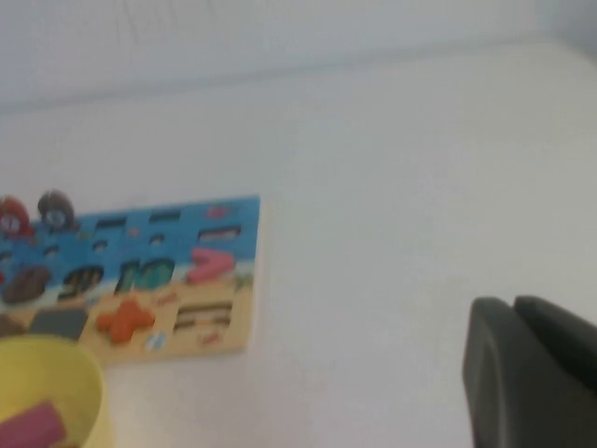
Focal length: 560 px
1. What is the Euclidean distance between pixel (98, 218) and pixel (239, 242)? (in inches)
5.2 in.
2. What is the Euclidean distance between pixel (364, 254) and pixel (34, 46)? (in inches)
19.8 in.
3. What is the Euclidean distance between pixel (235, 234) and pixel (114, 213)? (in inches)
4.7 in.
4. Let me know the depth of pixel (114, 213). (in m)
0.455 m.
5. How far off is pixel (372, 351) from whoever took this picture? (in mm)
292 mm.
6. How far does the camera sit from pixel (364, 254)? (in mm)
360 mm.
